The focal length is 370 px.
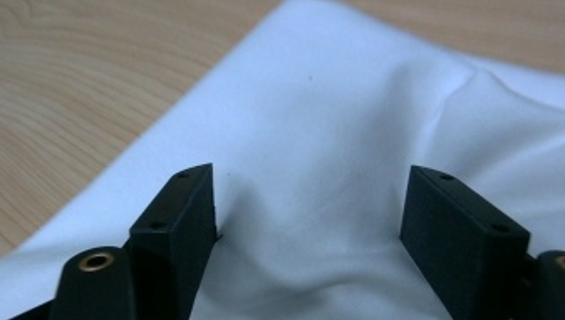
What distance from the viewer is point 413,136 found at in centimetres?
11.2

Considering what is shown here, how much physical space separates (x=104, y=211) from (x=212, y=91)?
0.064m

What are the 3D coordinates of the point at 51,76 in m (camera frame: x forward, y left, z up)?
(0.222, 0.143, 0.052)

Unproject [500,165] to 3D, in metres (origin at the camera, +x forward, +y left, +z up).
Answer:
(0.102, -0.061, -0.001)

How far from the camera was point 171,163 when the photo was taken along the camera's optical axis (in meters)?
0.134

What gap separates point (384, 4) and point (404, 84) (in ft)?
0.203

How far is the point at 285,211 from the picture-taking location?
0.111 meters

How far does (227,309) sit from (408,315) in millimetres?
45

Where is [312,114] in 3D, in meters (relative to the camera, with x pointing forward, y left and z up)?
(0.138, -0.011, 0.017)

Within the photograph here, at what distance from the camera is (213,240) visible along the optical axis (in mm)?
103

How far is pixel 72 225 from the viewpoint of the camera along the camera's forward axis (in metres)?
0.124

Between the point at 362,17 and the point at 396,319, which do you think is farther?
the point at 362,17

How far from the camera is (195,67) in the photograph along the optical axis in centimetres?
18.8

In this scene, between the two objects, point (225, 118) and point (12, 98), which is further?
point (12, 98)

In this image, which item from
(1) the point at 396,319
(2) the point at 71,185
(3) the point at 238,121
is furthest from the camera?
(2) the point at 71,185

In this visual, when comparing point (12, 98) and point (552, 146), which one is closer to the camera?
point (552, 146)

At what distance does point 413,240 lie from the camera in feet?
0.300

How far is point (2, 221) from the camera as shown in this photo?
0.550 ft

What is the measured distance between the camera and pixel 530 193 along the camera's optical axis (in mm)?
103

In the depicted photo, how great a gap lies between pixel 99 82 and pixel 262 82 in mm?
110

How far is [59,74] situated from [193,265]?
0.198 meters

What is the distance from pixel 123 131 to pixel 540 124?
0.170 m

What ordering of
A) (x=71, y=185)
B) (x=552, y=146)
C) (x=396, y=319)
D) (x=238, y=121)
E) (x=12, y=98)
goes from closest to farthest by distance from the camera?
(x=396, y=319) → (x=552, y=146) → (x=238, y=121) → (x=71, y=185) → (x=12, y=98)
